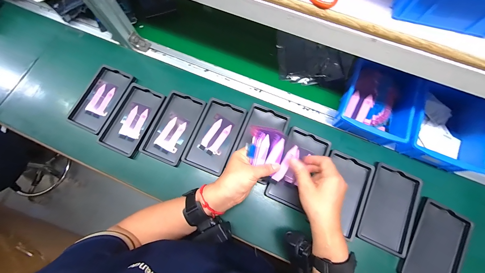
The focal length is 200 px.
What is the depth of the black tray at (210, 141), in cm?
45.7
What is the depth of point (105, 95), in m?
0.475
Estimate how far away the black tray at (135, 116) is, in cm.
46.8
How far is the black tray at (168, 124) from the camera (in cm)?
46.2
